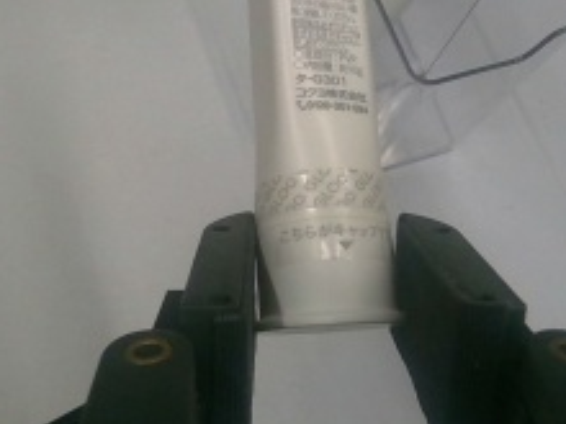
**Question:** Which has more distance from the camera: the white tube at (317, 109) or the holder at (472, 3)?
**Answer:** holder

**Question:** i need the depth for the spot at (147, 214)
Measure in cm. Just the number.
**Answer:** 24.9

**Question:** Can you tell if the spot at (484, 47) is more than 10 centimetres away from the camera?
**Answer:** yes

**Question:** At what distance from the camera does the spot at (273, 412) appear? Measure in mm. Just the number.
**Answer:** 232

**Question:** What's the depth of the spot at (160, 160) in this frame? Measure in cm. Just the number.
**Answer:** 25.8

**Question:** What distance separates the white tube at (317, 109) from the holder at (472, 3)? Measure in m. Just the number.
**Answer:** 0.174

